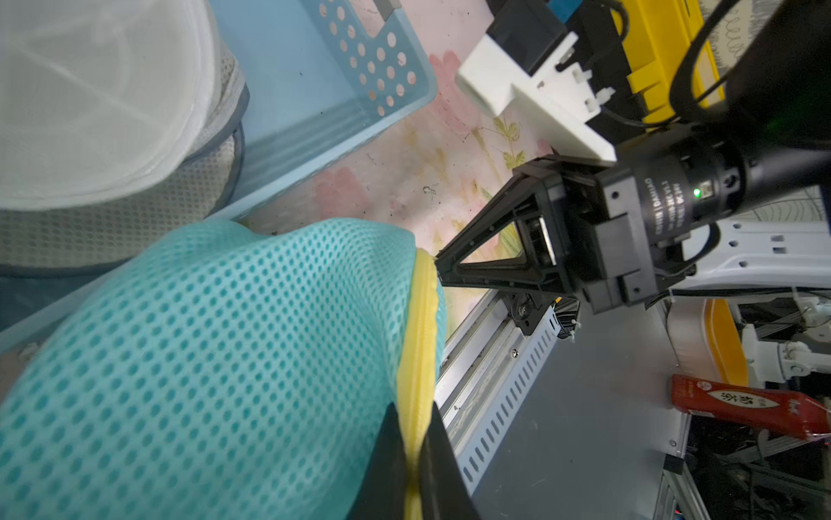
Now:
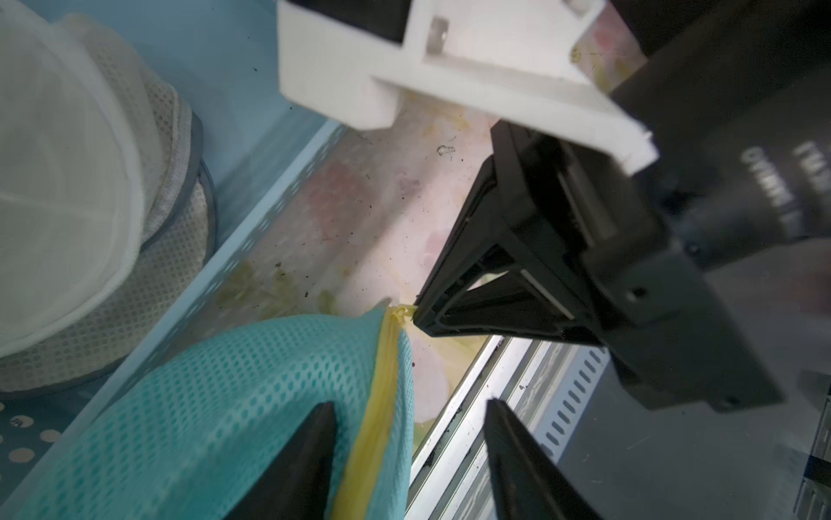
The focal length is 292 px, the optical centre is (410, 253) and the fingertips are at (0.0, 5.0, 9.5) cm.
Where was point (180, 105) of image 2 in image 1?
[238, 72]
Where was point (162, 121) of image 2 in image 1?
[221, 76]
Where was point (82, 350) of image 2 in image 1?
[62, 243]
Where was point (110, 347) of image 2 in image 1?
[95, 249]
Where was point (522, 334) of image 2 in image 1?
[512, 284]
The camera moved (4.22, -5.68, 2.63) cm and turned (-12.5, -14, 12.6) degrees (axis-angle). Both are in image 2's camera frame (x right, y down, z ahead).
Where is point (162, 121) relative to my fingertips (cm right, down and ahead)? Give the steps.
Same point in image 1: (221, 76)
Lens distortion: small
Corrected for the turn = (221, 76) rotated by (12.5, 14, -12.6) degrees = (252, 51)
Disparity in x = 252 - 162 = 90 px
Pixels from centre = 252 - 410 = -158 px
Depth = (focal length · move right - pixels from centre · move ahead) / disparity = (292 · 4.22 - (-158) · 2.63) / 90 = (1232.24 - (-415.54)) / 90 = 1647.78 / 90 = 18.3 cm
Right of the camera ≈ -15.5 cm
Down from the camera ≈ -7.7 cm
Offset = (right, down, depth) - fingertips = (-15.5, -7.7, 18.3) - (0.0, 5.0, 9.5) = (-15.5, -12.7, 8.8) cm
Between the fingers? no
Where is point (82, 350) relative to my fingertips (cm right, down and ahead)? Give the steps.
Same point in image 1: (62, 243)
Lens distortion: small
Corrected for the turn = (62, 243) rotated by (12.5, 14, -12.6) degrees = (195, 242)
Disparity in x = 195 - 82 = 113 px
Pixels from centre = 195 - 410 = -215 px
Depth = (focal length · move right - pixels from centre · move ahead) / disparity = (292 · 4.22 - (-215) · 2.63) / 113 = (1232.24 - (-565.45)) / 113 = 1797.69 / 113 = 15.9 cm
Right of the camera ≈ -17.9 cm
Down from the camera ≈ 5.0 cm
Offset = (right, down, depth) - fingertips = (-17.9, 5.0, 15.9) - (0.0, 5.0, 9.5) = (-17.9, 0.0, 6.4) cm
Between the fingers? no
